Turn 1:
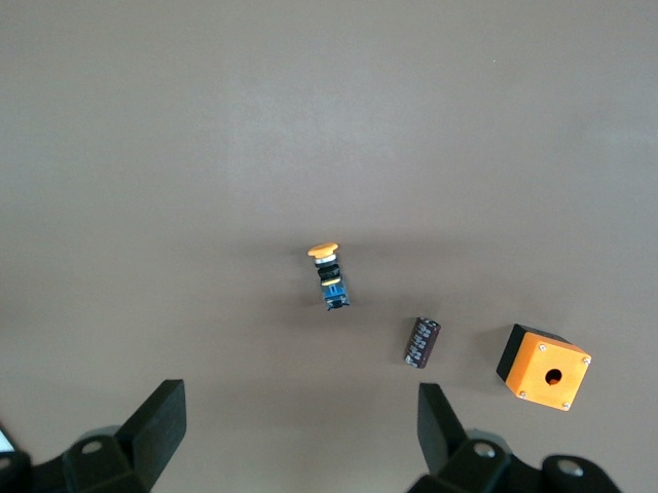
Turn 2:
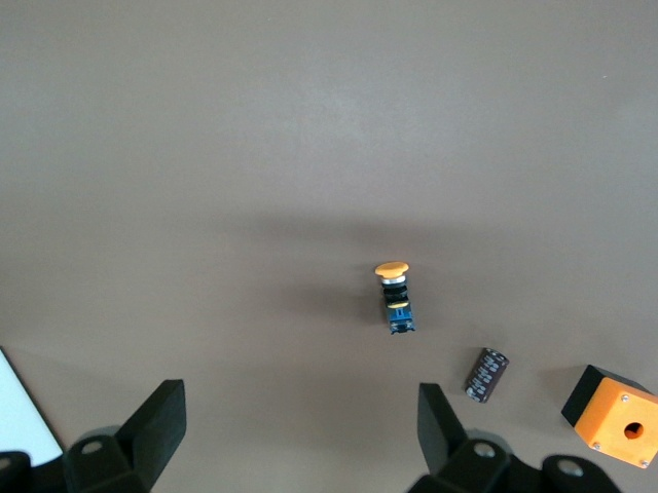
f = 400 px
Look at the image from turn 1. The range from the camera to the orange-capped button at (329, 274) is 0.494 m.
